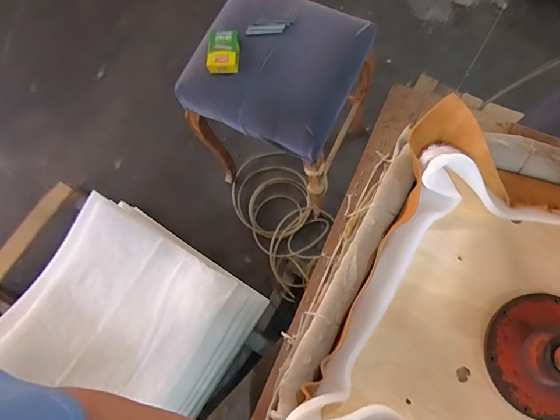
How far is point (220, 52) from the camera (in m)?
1.038
